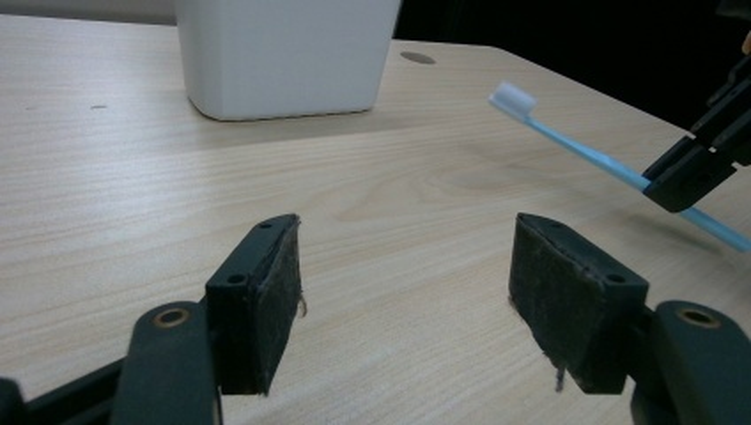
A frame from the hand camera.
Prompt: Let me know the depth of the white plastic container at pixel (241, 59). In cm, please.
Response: 23.6

